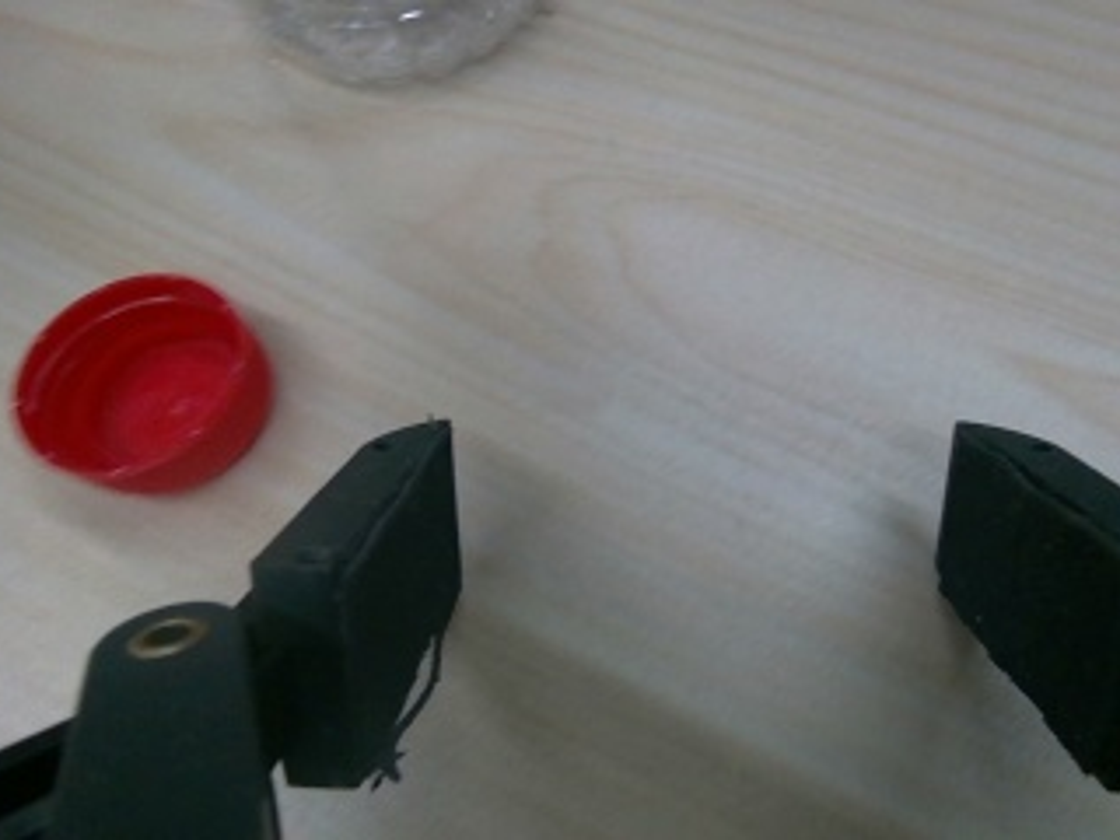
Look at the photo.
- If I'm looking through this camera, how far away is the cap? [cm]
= 11.8
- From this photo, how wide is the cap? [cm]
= 3.2
